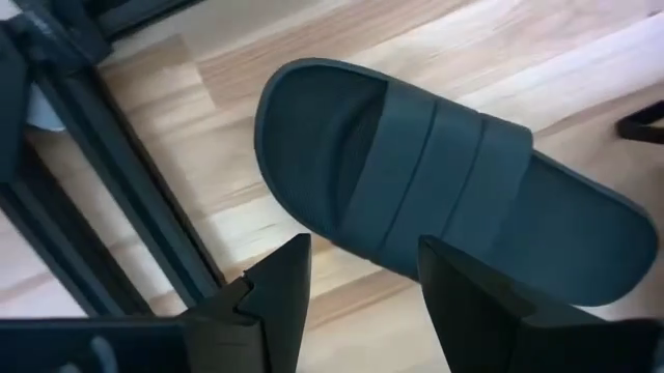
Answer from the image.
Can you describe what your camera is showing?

A dark slide sandal lies on a light wood-look floor beyond my two black gripper fingers, with dark frame bars at the left.

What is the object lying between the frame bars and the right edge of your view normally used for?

Wearing on a foot.

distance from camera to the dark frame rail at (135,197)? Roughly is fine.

The depth is 20cm.

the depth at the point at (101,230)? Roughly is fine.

Estimated at 21cm.

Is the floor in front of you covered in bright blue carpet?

No, it's light wood-look flooring.

